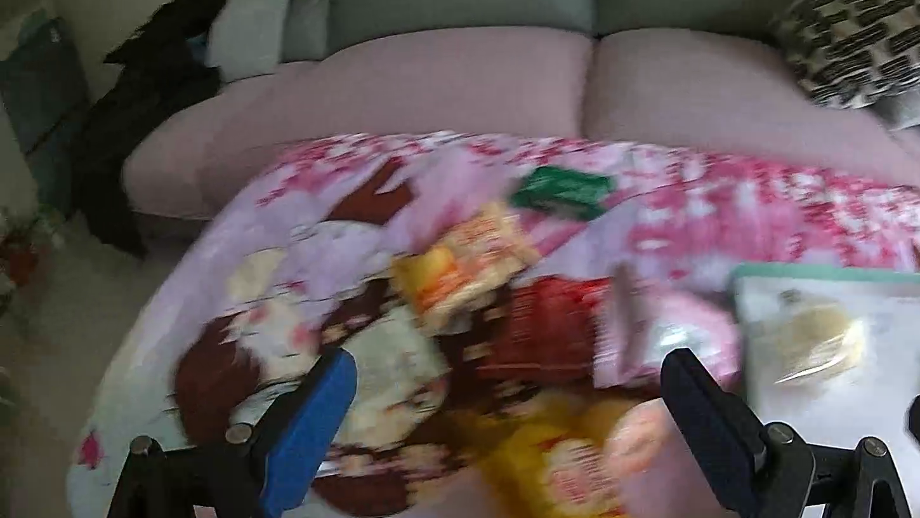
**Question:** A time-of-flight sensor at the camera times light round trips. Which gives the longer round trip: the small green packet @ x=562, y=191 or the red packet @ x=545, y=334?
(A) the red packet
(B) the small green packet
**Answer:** B

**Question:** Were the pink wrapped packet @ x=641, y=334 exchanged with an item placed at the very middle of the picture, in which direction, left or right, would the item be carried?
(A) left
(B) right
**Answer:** B

